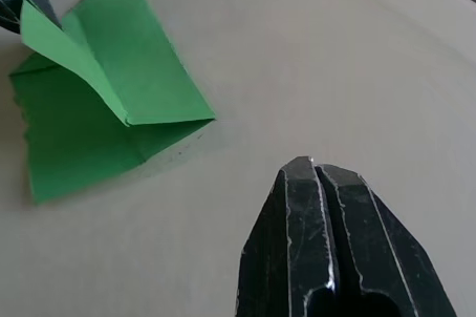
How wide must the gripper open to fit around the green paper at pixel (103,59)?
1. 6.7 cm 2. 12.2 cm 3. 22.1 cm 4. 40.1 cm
1.
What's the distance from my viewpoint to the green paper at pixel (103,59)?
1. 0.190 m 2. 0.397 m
1.
